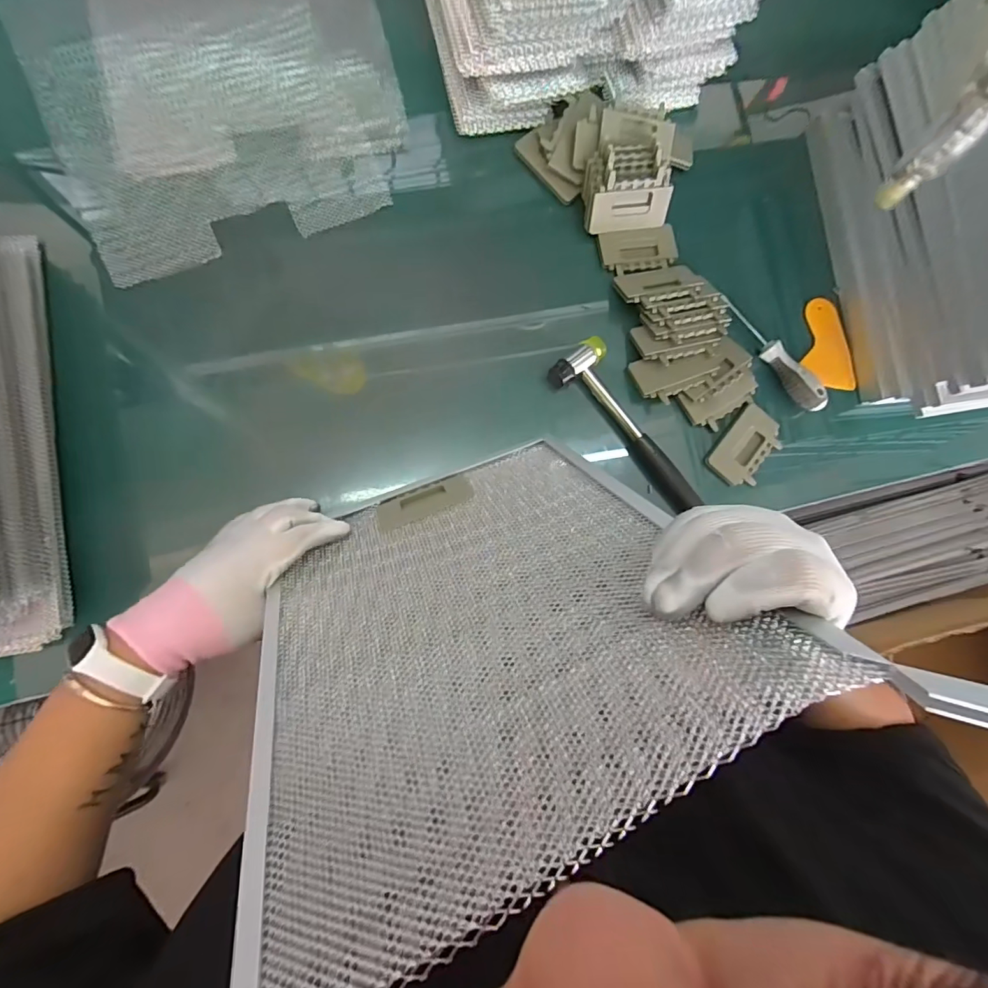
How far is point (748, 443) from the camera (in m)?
0.51
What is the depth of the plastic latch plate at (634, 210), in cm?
49.8
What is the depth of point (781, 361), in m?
0.50
